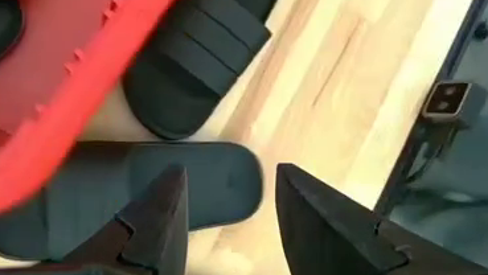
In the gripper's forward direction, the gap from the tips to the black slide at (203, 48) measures 26.3 centimetres.
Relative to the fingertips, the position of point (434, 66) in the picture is higher.
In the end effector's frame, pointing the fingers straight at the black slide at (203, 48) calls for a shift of 0.2 centimetres to the left and 2.5 centimetres down.
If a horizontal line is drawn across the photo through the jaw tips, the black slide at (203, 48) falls above it.
